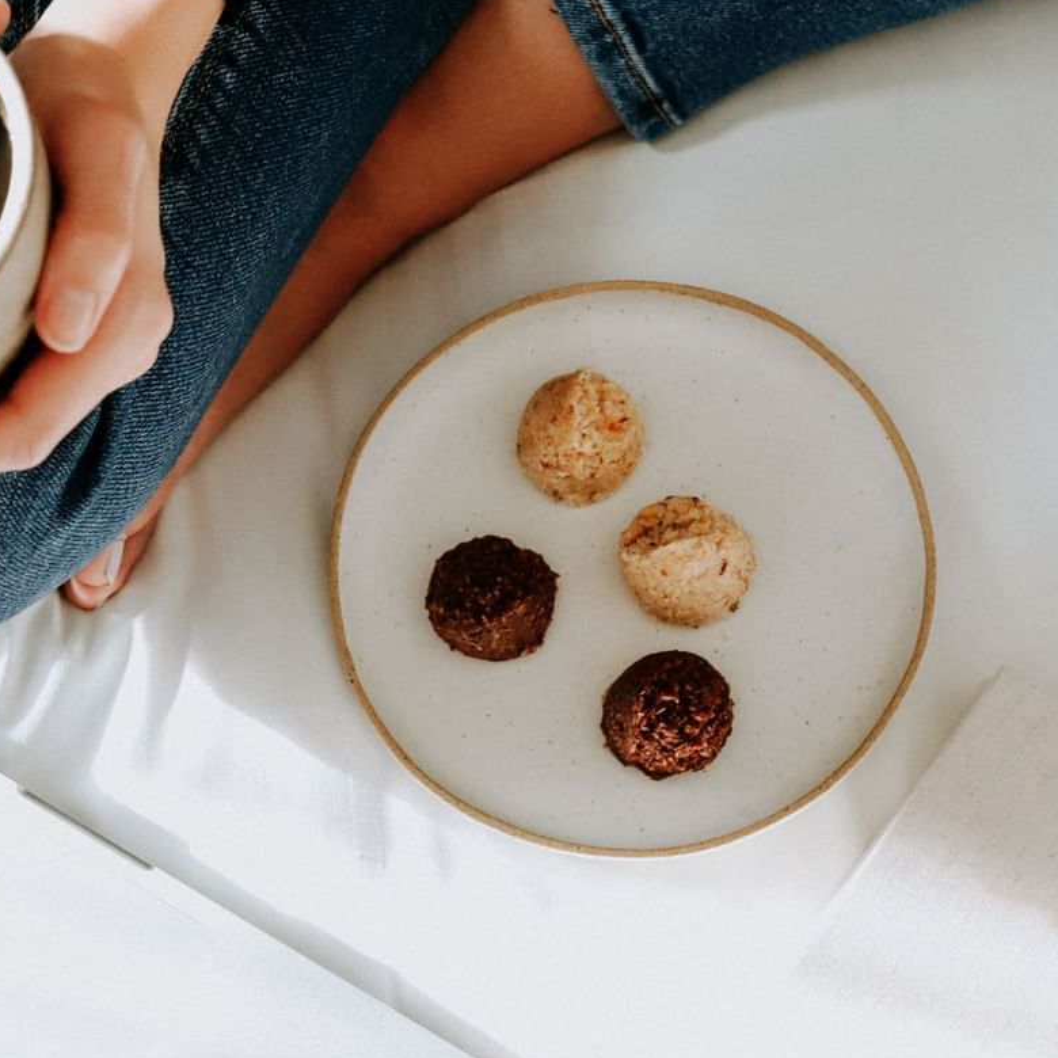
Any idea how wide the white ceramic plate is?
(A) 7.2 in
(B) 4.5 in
A

